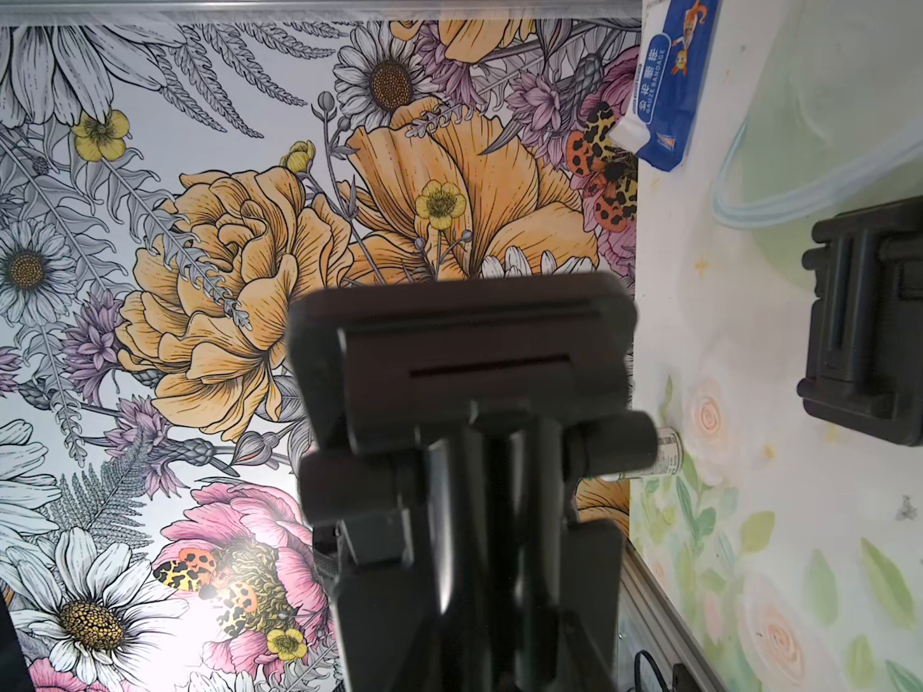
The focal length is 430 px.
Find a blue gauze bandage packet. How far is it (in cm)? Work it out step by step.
Position in the image: (651, 132)
Endpoints: (638, 61), (702, 81)
Size in pixels = sqrt((702 - 638)^2 + (81 - 61)^2) = 67 px
Physical size ≈ 6.1 cm
Depth = focal length * physical size / size in pixels = 430 * 6.1 / 67 = 39.1 cm
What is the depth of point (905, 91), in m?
0.215
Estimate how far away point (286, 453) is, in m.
0.622
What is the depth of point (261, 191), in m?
0.548
